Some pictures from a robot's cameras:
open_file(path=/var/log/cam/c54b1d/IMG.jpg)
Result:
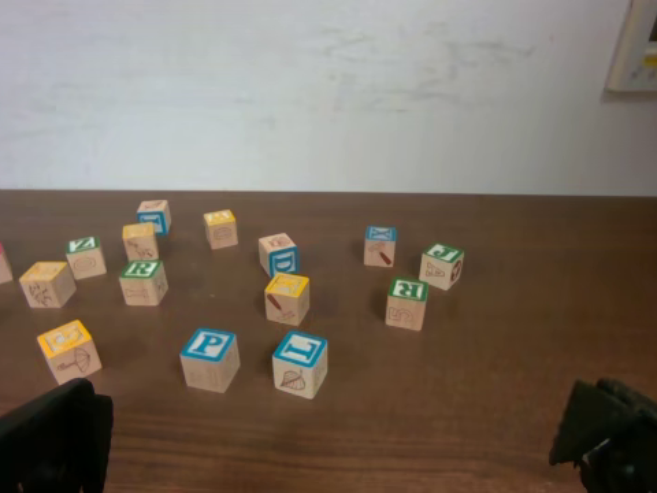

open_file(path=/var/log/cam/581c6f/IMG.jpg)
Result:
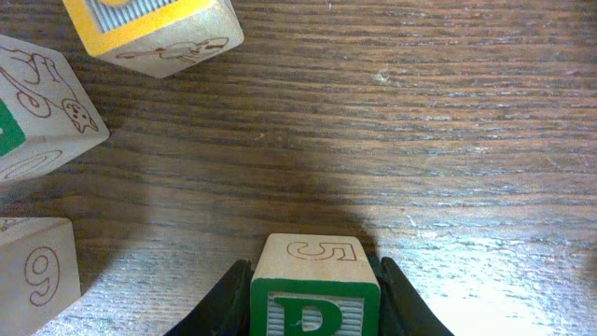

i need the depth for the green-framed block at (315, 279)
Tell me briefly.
7.0 centimetres from the camera.
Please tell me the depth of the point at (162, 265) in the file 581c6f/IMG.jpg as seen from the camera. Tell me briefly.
10.8 centimetres from the camera.
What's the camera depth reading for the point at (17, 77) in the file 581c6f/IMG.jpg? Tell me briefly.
Close to 7.5 centimetres.
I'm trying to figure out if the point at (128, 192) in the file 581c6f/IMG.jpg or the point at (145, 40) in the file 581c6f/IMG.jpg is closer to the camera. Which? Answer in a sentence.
The point at (145, 40) in the file 581c6f/IMG.jpg is nearer the lens.
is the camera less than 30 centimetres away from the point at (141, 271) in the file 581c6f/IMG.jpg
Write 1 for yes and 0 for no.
1
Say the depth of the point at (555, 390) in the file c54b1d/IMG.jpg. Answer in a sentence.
I'd say 32.1 centimetres.
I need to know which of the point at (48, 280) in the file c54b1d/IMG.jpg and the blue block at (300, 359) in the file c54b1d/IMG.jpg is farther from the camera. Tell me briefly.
Probably the point at (48, 280) in the file c54b1d/IMG.jpg.
